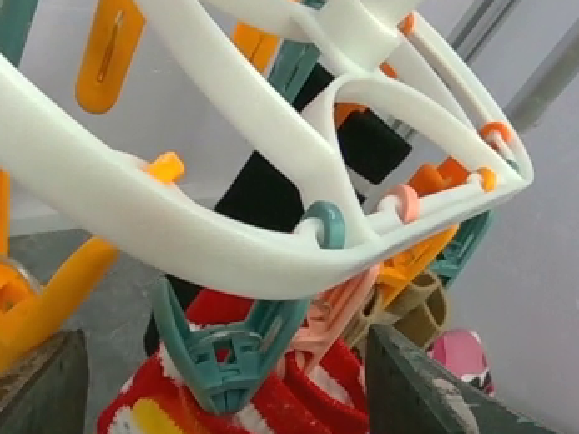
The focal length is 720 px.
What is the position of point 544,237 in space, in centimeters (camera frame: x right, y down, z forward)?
(27.1, 2.3, 79.5)

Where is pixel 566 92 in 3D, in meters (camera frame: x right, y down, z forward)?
(0.279, -0.125, 0.761)

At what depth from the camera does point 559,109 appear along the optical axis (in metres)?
0.77

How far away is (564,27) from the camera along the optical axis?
75.8 cm

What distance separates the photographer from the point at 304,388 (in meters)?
0.19

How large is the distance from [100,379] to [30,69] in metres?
0.27

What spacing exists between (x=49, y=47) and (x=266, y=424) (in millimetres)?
466

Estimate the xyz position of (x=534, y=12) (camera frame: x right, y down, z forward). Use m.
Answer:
(0.252, -0.211, 0.780)

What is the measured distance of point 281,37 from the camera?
21.7cm

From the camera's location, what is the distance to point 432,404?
10.0 cm

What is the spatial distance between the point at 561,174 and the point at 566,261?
9.1 cm

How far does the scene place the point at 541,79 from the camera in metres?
0.44

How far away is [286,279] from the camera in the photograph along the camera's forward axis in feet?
0.42

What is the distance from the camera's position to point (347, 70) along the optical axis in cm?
21.1

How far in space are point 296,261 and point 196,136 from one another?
0.64 meters

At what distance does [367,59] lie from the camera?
0.707 ft

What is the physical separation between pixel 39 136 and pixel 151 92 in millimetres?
589

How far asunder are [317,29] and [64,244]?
0.54 m
